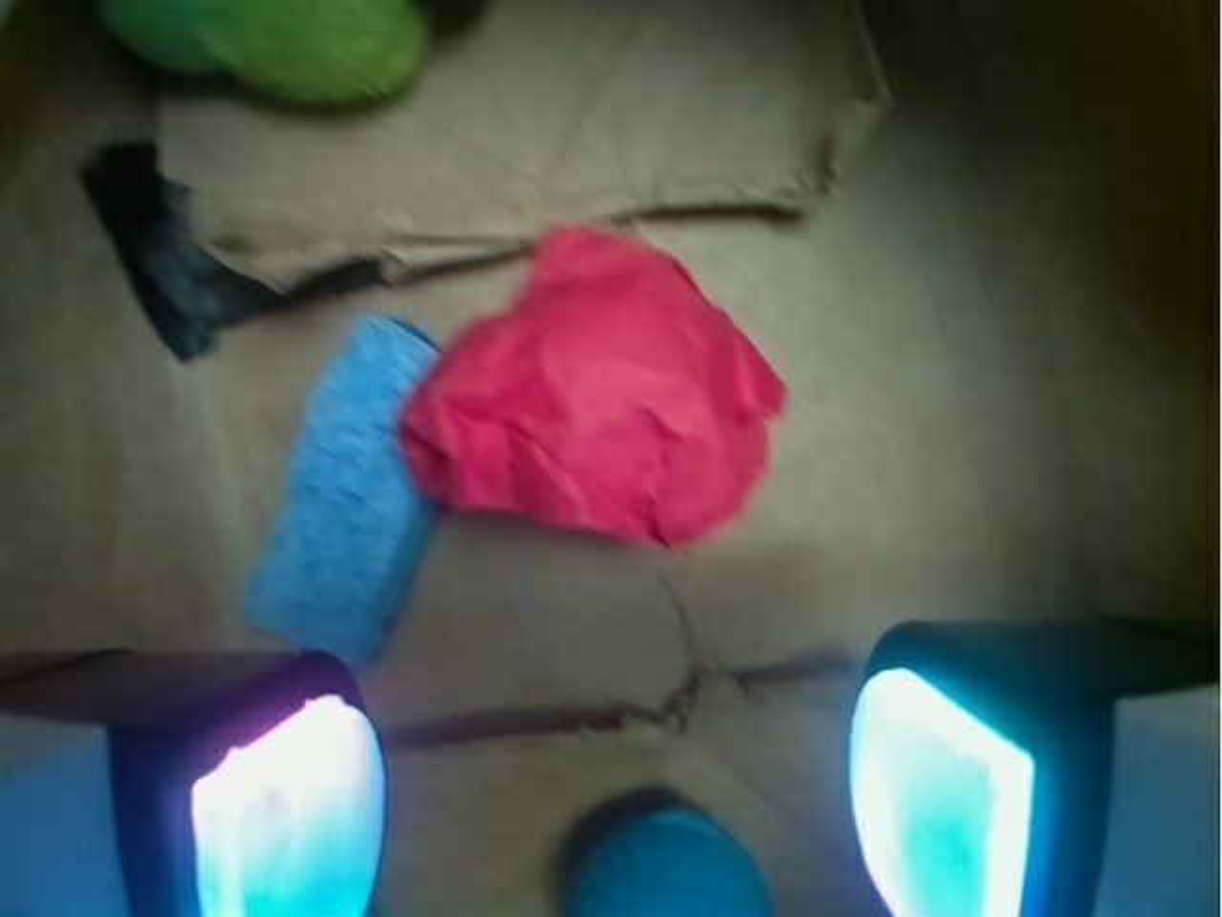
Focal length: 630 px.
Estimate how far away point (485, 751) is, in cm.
13.9
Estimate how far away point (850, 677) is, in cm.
13.3
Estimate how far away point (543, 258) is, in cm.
10.6
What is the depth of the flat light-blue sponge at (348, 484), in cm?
12.1
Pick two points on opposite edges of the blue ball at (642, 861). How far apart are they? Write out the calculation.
Physical span ≈ 3.4 cm
Opposite edges: (581, 861), (753, 861)
Apparent span = 753 - 581 = 172 px
